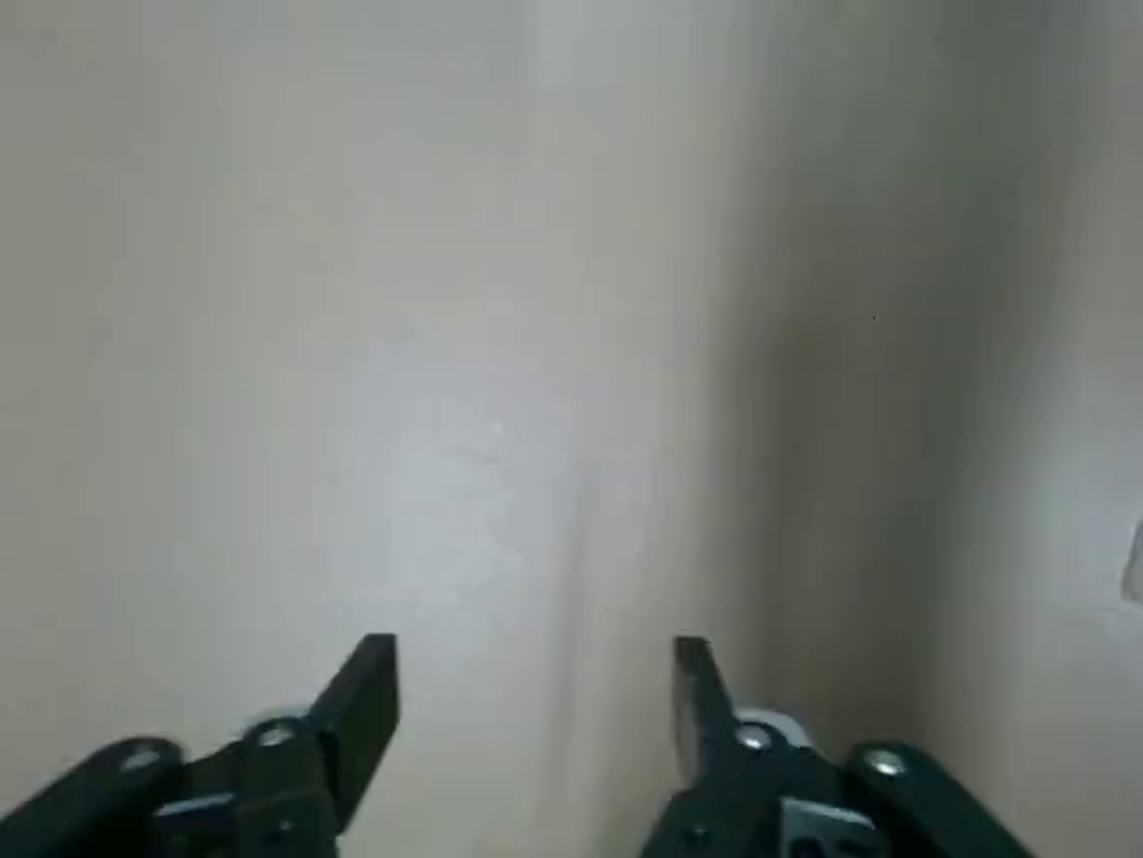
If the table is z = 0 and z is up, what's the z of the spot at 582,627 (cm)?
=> approximately 0.0 cm
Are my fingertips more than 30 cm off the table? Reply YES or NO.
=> YES
